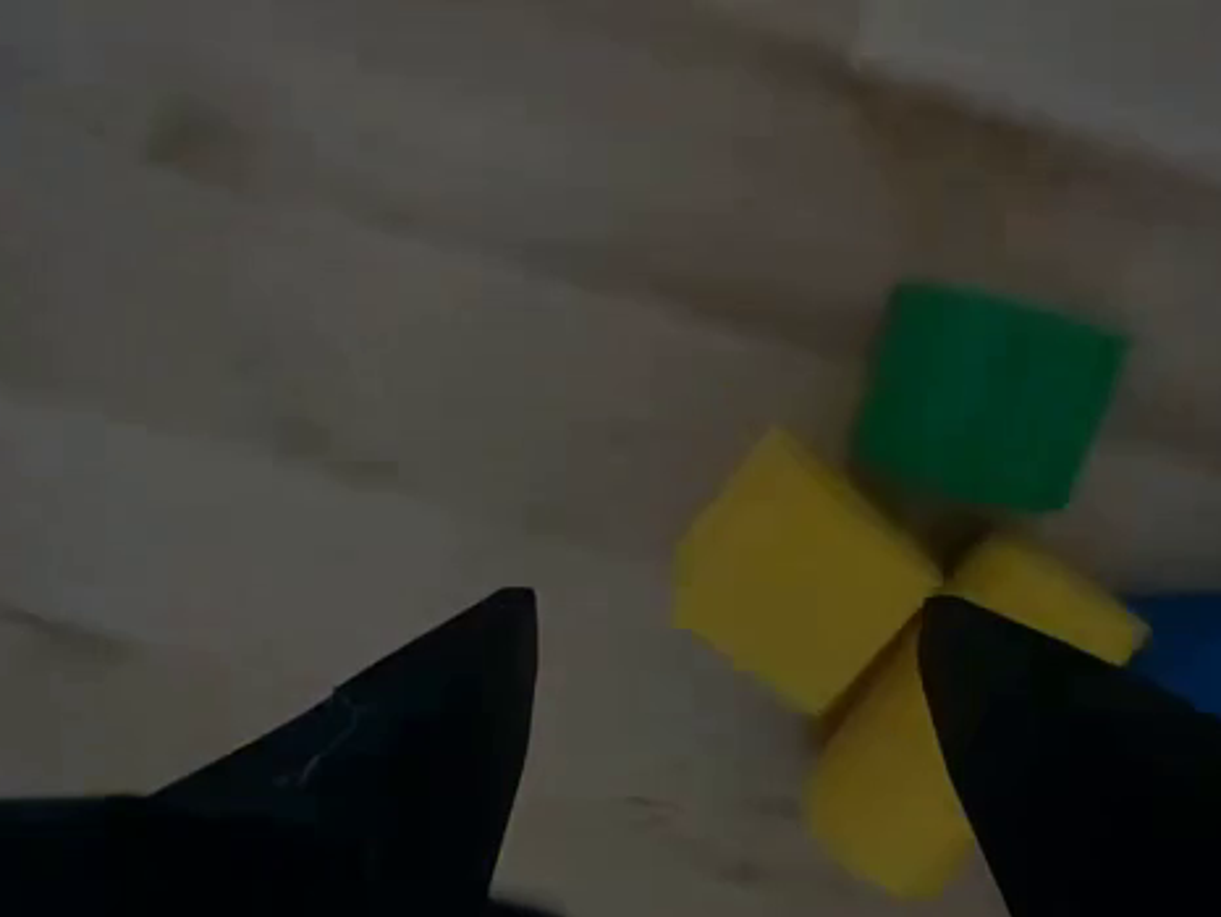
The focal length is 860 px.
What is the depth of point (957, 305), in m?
0.135
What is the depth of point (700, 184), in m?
0.142
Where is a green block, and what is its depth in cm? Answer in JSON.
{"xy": [996, 370], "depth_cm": 13.5}
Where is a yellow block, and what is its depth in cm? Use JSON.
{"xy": [803, 577], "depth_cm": 12.9}
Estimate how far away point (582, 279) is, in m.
0.148
